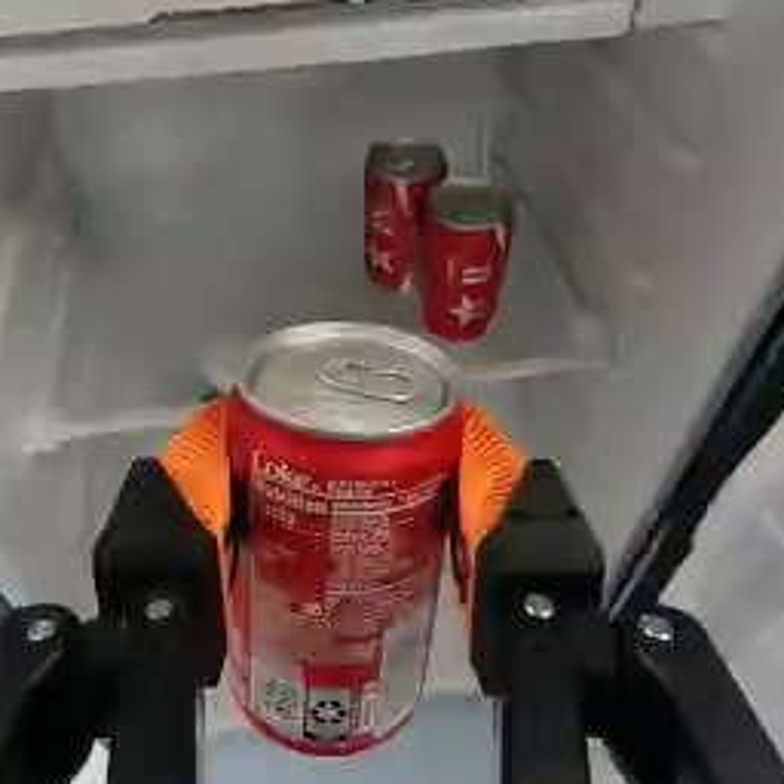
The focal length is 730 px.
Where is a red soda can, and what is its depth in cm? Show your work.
Pixel: (399, 169)
Endpoints: (405, 142), (405, 280)
Apparent size = 280 - 142 = 138 px
True size ≈ 9.6 cm
Depth = focal length * true size / apparent size = 730 * 9.6 / 138 = 50.8 cm
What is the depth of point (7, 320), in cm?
44.1
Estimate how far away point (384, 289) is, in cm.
54.7
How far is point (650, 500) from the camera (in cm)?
45.6
